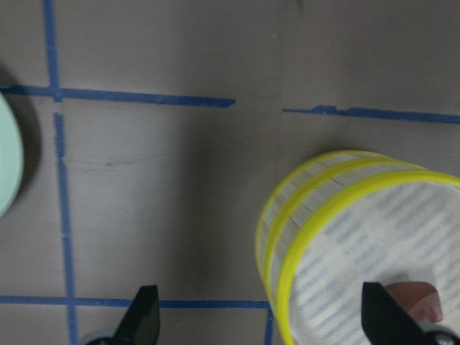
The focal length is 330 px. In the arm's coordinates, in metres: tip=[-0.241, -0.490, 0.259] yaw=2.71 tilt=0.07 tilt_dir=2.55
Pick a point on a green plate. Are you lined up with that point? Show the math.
Green plate: at (11, 154)
Spot straight below the gripper: (229, 192)
Gap right in the image ≈ -0.252 m
Gap up in the image ≈ 0.057 m
Image right, in the arm's axes = (cos(yaw), sin(yaw)) = (cos(2.71), sin(2.71)) = (-0.908, 0.418)
Image up, in the arm's axes = (-sin(yaw), cos(yaw)) = (-0.418, -0.908)
Move = gap right * image right + gap up * image up = -0.252 * (-0.908, 0.418) + 0.057 * (-0.418, -0.908) = (0.205, -0.157) m
New position = tip + move = (-0.241, -0.490) + (0.205, -0.157) = (-0.036, -0.647) m
Distance to move = sqrt(0.205^2 + (-0.157)^2) = 0.258 m
Lined up (within 0.02 m)? 0.258 >= 0.02, so no
